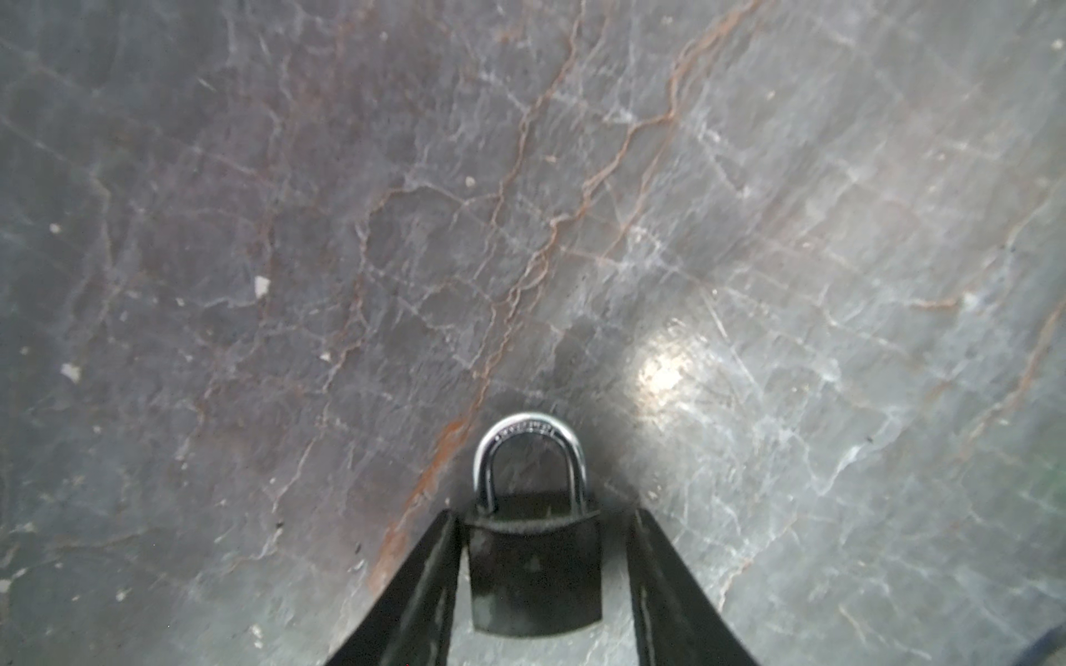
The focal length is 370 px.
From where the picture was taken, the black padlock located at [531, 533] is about 8.4 centimetres away.
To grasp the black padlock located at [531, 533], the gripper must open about 3.1 centimetres.
